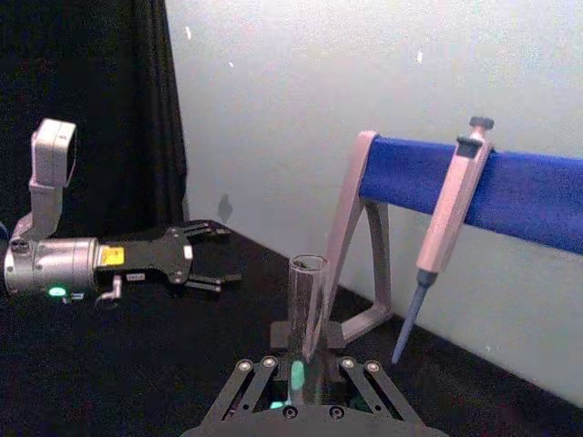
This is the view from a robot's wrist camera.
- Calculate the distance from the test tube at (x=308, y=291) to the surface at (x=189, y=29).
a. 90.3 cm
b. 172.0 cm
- a. 90.3 cm
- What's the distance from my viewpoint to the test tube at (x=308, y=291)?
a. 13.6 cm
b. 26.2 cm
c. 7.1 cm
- a. 13.6 cm
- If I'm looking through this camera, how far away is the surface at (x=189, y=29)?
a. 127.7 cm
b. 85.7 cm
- b. 85.7 cm
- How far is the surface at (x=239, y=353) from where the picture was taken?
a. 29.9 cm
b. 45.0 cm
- b. 45.0 cm
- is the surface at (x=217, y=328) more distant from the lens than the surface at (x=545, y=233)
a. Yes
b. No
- a. Yes
